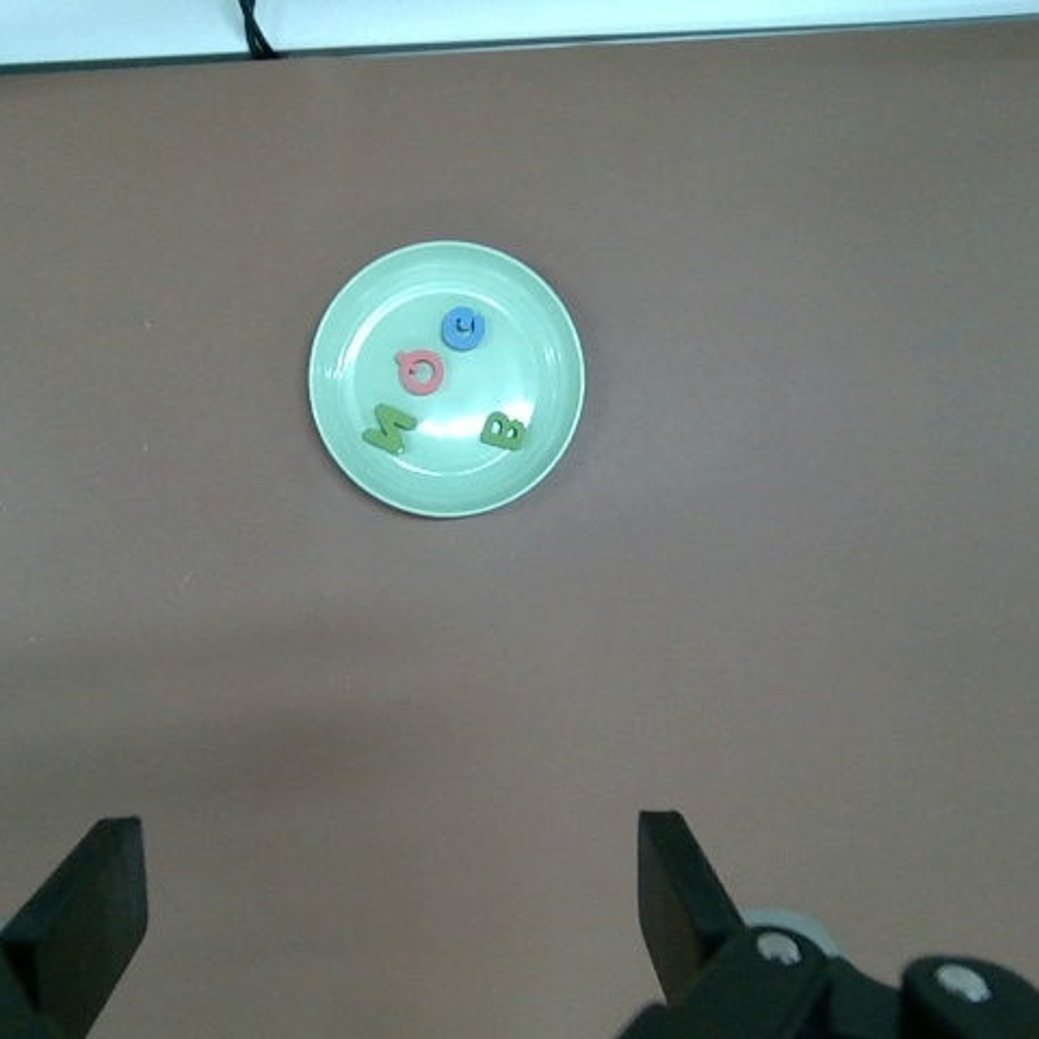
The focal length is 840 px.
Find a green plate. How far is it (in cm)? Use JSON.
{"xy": [449, 369], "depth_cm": 61.7}
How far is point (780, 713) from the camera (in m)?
0.628
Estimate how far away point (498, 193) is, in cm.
62.2
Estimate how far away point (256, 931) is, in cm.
62.2
